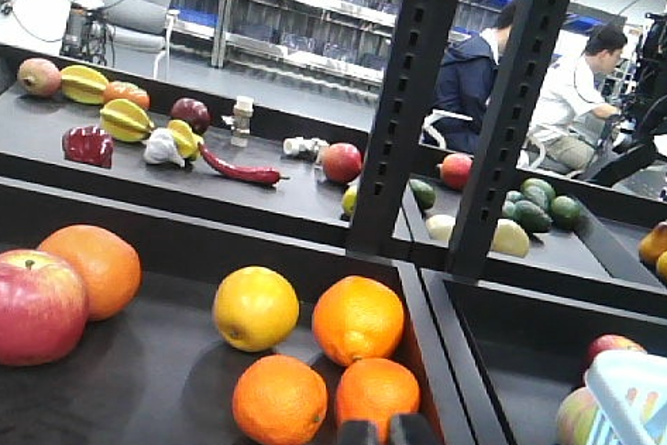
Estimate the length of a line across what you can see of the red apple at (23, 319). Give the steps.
Actual size: about 9.4 cm
Edges: (23, 250), (23, 365)
Apparent size = 365 - 250 = 115 px
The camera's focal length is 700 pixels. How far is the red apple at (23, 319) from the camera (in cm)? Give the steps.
Distance = focal length * actual size / apparent size = 700 * 9.4 / 115 = 57.2 cm
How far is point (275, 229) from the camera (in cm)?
91.7
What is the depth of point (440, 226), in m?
1.04
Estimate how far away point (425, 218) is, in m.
1.29
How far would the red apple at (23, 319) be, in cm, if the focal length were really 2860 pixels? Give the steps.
Distance = focal length * actual size / apparent size = 2860 * 9.4 / 115 = 233.8 cm
